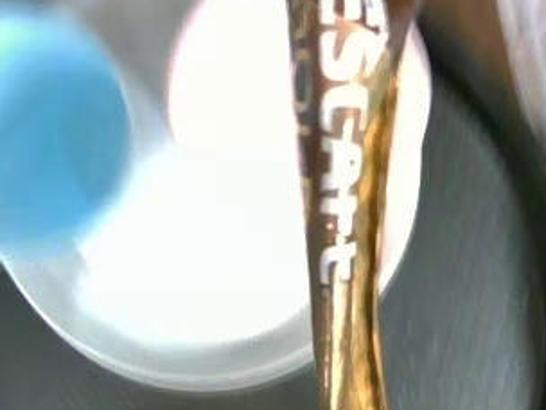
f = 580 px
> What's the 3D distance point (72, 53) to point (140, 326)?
around 13.3 cm
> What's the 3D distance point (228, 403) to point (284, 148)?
around 14.5 cm
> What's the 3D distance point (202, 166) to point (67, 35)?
around 5.8 cm
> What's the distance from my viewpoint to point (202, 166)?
around 18.3 cm
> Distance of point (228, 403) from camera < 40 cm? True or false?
true
